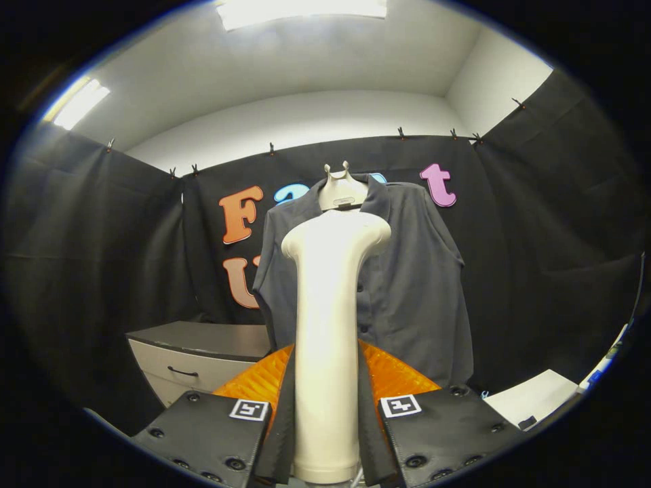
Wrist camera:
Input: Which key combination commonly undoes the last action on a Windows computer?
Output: Ctrl+Z
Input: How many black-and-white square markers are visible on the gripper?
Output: Two
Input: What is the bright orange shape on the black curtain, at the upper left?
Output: The letter F
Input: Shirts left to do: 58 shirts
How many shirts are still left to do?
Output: 58 shirts
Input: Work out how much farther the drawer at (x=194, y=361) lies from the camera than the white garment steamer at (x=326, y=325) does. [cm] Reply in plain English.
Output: Just about 32.7 cm.
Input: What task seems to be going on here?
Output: A hanging shirt seems to be getting steamed with a handheld white tool.
